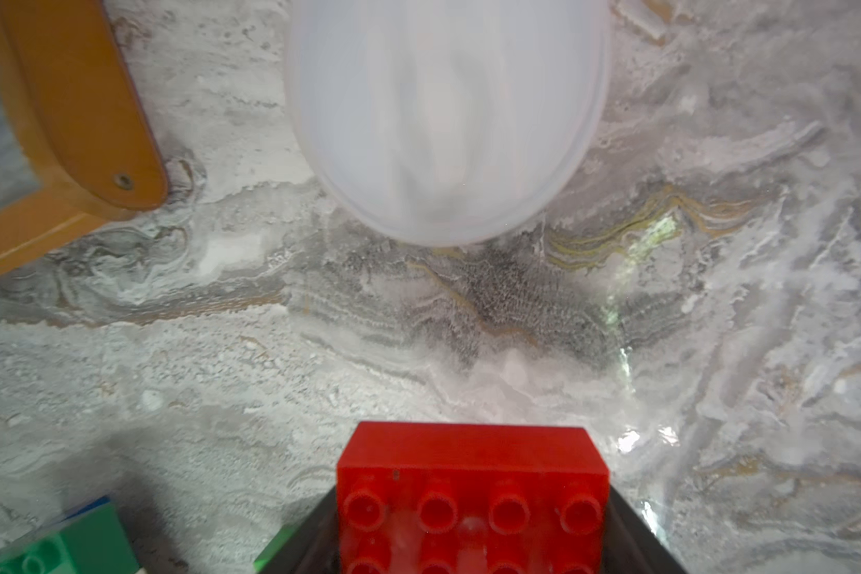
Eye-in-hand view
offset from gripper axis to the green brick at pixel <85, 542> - 158 mm left, 58 mm down
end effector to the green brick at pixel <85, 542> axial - 24 mm
